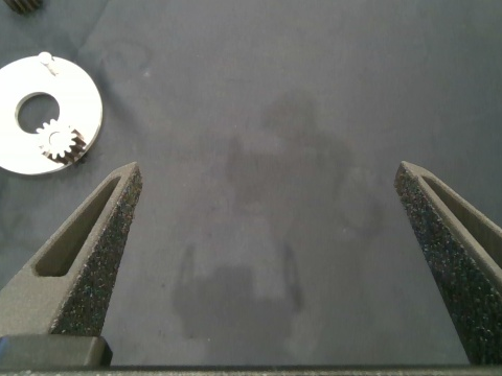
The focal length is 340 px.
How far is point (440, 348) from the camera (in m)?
0.344
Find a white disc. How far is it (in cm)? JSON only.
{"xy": [26, 78], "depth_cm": 37.6}
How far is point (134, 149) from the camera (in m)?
0.375
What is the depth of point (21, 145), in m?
0.363
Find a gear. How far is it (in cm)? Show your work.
Location: (61, 140)
Edge pixels: (51, 159), (68, 125)
Apparent size = √((68 − 51)² + (159 − 125)²) = 38 px
Real size ≈ 4.0 cm
Depth = focal length × real size ÷ apparent size = 340 × 4.0 ÷ 38 = 35.8 cm
